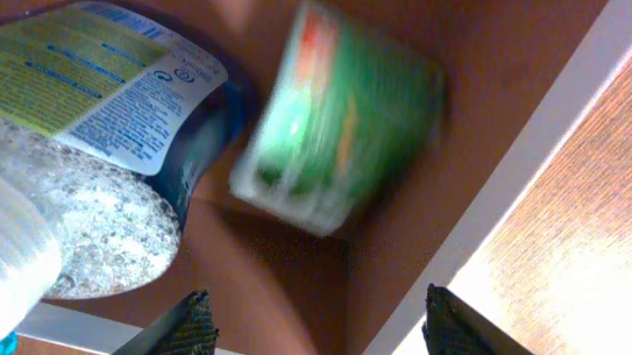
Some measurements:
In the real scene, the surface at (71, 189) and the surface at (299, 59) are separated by 80 millimeters, point to point.
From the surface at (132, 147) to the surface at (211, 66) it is 61 millimeters.
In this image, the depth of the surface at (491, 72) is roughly 110 millimeters.
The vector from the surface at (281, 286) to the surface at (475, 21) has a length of 135 millimeters.
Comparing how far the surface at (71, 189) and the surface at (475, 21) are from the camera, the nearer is the surface at (71, 189).
